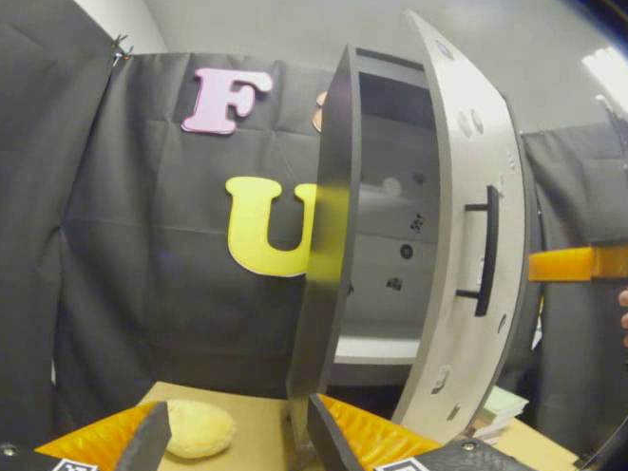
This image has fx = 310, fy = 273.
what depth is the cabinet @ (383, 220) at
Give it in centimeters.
It's about 79.7 centimeters away.
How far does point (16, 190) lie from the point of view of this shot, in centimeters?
Estimated at 50.0 centimeters.
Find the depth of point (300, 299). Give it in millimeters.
845 millimeters from the camera.
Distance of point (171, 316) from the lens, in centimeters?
Roughly 76.3 centimeters from the viewpoint.
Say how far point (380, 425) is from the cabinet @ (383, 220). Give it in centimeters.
72.2 centimeters or so.
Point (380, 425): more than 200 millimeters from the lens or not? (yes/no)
no
